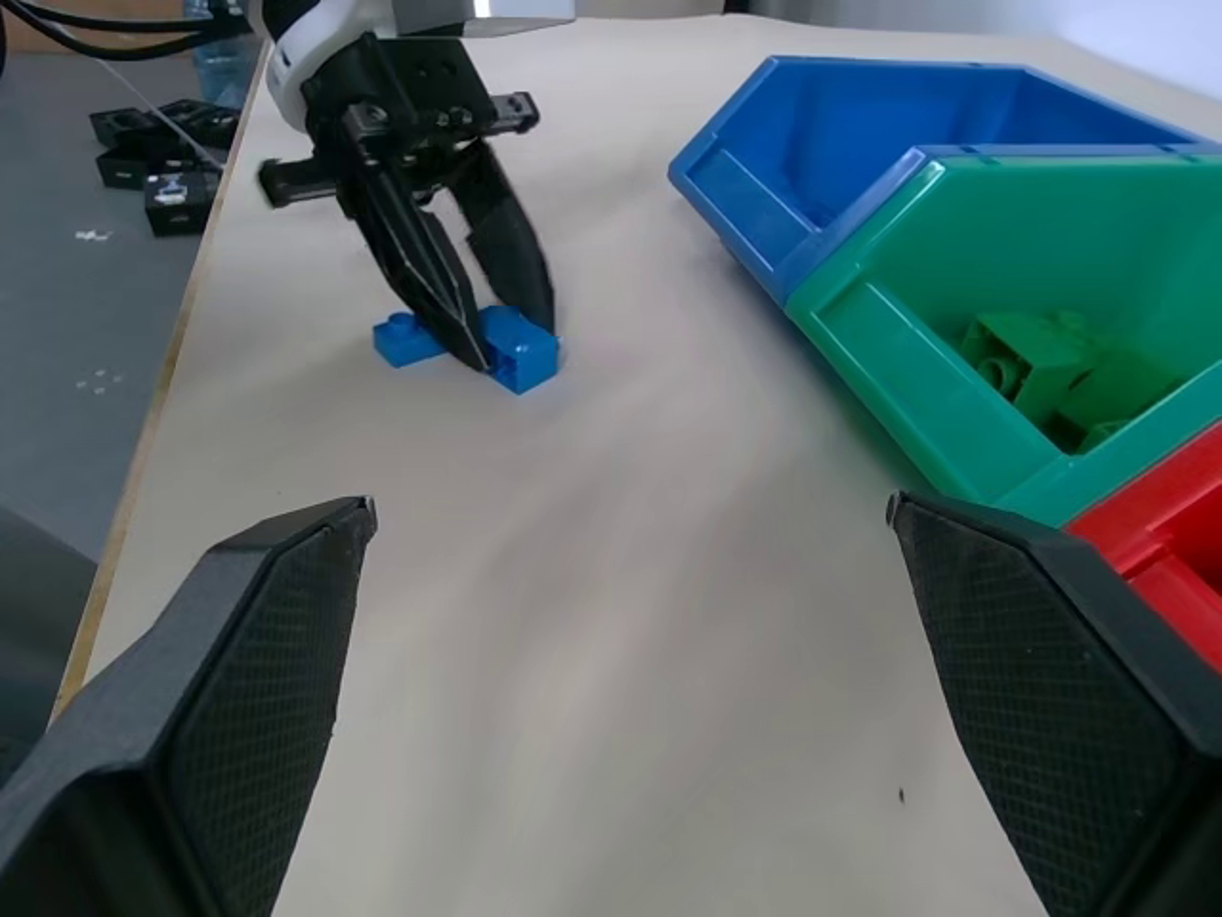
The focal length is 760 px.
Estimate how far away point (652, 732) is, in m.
0.166
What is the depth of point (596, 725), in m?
0.166
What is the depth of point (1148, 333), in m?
0.295
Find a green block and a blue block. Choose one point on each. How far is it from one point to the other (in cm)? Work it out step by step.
Green block: pixel (881, 291), depth ≈ 23.5 cm
Blue block: pixel (524, 348), depth ≈ 24.6 cm
Gap in the image plane ≈ 11.3 cm
Depth gap = 24.6 - 23.5 = 1.1 cm
Straight-line distance = √(gap in the image plane² + depth gap²) = √(11.3² + 1.1²) = 11.4 cm
